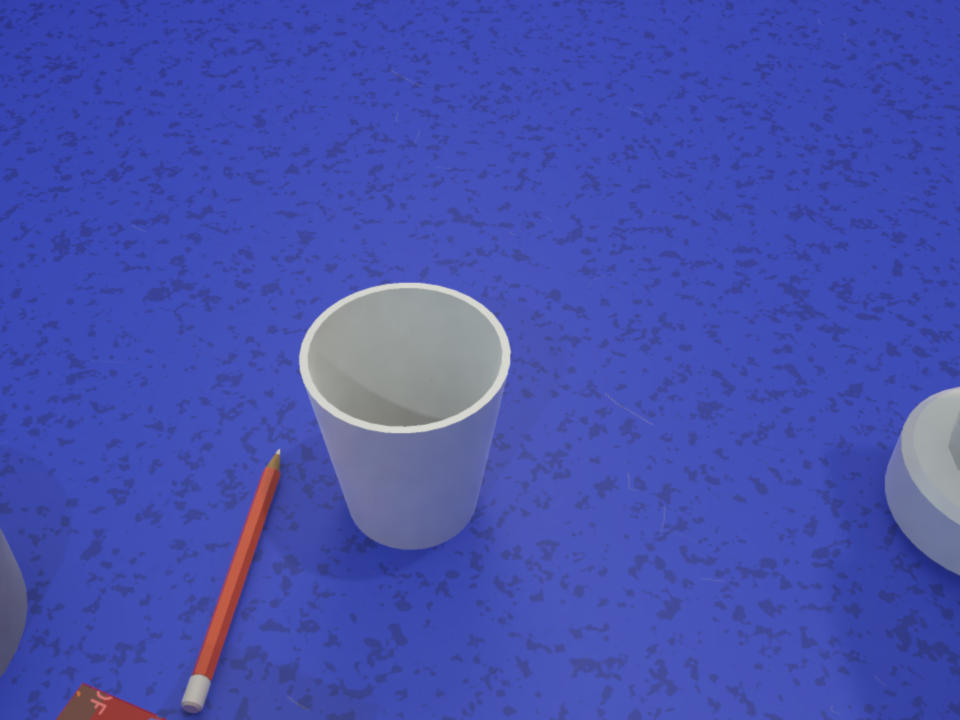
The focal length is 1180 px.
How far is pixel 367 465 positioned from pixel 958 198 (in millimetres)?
396

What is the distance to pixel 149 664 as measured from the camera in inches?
17.72

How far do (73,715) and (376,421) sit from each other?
190mm

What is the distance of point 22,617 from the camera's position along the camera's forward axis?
459mm

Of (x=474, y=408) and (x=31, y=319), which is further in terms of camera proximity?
(x=31, y=319)

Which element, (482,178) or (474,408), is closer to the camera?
(474,408)

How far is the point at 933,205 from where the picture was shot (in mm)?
650

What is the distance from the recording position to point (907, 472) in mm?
480

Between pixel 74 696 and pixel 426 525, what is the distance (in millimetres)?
158

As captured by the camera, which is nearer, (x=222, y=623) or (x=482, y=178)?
(x=222, y=623)

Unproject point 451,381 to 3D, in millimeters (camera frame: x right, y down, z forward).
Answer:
(-12, 9, 493)

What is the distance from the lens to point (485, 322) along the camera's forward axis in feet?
1.51

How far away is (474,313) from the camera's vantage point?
46.4 cm

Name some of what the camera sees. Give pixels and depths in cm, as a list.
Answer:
- cup (406,383): 50.0 cm

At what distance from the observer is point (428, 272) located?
608 millimetres

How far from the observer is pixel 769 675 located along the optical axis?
449mm

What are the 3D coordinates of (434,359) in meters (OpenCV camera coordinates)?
(-0.019, 0.000, 0.490)

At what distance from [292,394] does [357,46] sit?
0.30 metres
